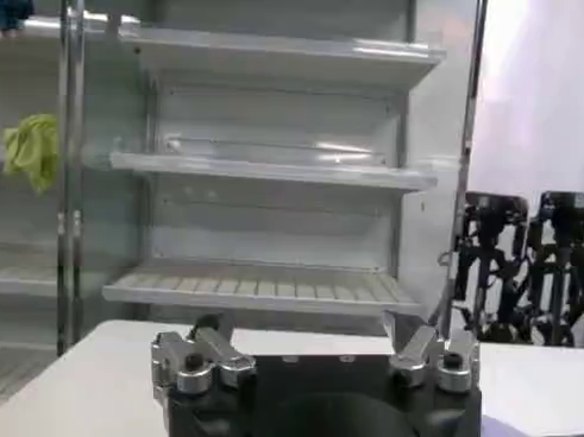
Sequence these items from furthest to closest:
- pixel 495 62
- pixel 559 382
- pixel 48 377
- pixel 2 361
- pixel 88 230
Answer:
pixel 495 62, pixel 2 361, pixel 88 230, pixel 559 382, pixel 48 377

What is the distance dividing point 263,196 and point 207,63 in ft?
1.572

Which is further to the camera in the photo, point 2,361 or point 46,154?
point 2,361

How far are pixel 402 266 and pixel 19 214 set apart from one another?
1407 millimetres

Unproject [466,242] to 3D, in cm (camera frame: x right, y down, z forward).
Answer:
(57.8, 8.1, 130.2)

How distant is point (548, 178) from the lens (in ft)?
5.634

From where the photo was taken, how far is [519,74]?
164.0 cm

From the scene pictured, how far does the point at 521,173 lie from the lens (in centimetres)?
170.0

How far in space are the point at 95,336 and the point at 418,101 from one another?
1.199 meters

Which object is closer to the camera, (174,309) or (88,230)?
(88,230)

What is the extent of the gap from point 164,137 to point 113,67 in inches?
14.29

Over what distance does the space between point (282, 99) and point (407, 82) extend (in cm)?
43.3

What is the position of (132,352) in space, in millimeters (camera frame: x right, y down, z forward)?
(-242, 203, 589)

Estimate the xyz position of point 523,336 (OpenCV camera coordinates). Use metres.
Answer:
(0.740, 0.378, 1.247)

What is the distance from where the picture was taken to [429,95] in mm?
1246

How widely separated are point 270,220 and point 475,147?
932mm

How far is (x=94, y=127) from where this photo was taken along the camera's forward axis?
99.9 cm

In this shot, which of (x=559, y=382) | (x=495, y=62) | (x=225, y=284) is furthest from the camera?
(x=495, y=62)

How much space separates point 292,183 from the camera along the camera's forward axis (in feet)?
4.676

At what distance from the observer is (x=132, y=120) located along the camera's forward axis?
1244 millimetres

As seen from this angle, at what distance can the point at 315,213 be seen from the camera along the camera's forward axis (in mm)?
1439

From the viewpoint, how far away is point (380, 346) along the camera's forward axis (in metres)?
0.678

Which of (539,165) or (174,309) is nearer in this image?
(174,309)
